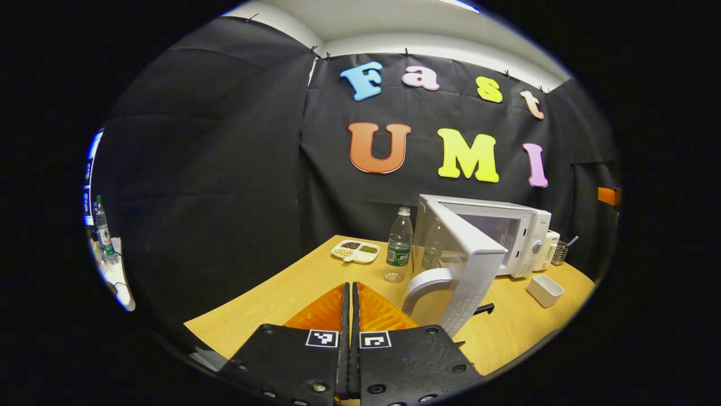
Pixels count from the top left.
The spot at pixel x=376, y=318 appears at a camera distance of 9 centimeters.
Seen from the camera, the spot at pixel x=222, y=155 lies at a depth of 51 centimeters.
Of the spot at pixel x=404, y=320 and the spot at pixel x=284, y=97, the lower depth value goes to the spot at pixel x=404, y=320.
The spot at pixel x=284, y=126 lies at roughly 71 centimeters from the camera.
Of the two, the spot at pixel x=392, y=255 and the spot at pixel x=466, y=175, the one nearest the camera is the spot at pixel x=392, y=255.
